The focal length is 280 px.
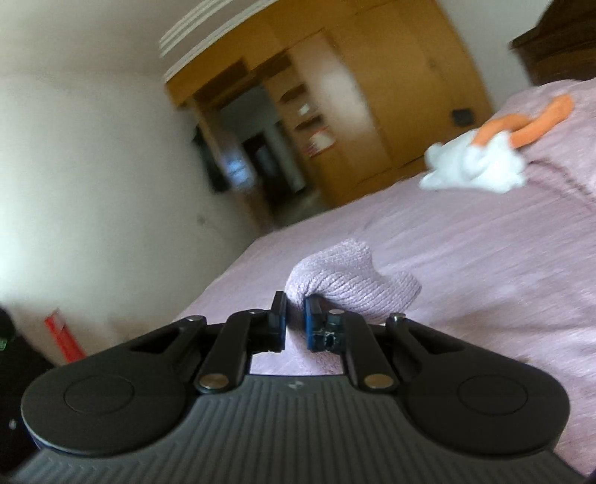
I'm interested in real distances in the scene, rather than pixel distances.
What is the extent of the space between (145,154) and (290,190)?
1.954 meters

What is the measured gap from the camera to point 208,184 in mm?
2915

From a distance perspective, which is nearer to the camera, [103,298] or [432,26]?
[103,298]

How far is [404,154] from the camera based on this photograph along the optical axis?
235.0cm

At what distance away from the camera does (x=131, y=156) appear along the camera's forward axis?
2.082 metres

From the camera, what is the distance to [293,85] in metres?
2.674

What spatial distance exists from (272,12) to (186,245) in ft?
8.009

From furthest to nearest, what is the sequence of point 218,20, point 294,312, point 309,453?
point 218,20 > point 294,312 > point 309,453

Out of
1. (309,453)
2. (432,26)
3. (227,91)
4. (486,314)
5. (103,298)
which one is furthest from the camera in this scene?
(227,91)

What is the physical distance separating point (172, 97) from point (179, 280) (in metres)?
2.137

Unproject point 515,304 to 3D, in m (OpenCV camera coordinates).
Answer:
(0.322, 0.102, 0.314)

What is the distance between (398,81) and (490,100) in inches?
36.60

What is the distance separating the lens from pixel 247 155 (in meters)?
3.674

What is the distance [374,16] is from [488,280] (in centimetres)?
262.0

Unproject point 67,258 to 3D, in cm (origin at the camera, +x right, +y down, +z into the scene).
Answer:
(-152.4, 14.4, 136.2)

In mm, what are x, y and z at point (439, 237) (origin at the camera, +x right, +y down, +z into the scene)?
(354, 2, 641)

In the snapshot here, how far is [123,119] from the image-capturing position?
81.77 inches

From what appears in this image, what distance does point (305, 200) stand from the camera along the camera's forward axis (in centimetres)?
347.3

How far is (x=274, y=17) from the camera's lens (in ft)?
6.966

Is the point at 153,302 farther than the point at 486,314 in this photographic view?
Yes

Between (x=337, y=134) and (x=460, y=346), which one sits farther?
(x=337, y=134)

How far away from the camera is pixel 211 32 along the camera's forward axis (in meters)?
2.256

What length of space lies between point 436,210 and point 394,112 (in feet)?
5.991
